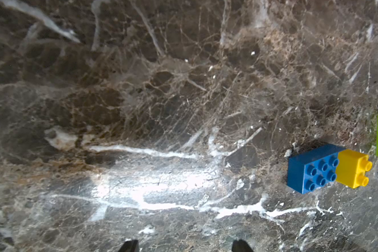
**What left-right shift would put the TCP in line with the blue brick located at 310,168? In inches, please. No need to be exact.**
right: 5 inches

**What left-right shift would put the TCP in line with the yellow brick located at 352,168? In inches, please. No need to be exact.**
right: 7 inches

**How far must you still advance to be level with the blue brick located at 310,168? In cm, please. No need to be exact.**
around 9 centimetres

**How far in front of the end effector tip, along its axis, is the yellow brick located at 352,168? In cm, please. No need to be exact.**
around 10 centimetres

